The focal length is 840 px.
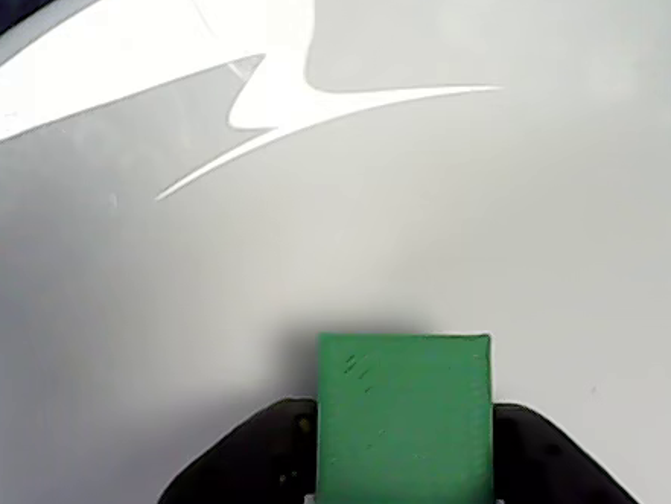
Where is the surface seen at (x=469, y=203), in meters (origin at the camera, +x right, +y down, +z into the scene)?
(0.019, -0.007, 0.120)

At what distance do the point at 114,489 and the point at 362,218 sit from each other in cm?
5.4

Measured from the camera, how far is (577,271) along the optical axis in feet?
0.385

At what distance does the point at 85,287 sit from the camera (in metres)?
0.119

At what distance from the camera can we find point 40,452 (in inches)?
4.45

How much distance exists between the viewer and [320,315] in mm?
119

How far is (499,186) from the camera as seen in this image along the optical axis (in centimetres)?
12.0

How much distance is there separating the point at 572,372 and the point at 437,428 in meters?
0.025

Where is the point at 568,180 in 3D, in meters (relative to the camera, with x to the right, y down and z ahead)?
(0.034, -0.011, 0.120)

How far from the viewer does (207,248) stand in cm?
12.1

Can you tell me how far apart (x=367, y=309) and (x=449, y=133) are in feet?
0.093

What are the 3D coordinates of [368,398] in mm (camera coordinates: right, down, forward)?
(4, 18, 102)

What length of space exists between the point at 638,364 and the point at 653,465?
0.049 feet

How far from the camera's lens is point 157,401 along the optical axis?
117 millimetres

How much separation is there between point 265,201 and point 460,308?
0.104 feet

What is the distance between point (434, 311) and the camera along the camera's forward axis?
117 mm

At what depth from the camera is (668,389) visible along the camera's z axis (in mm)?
112
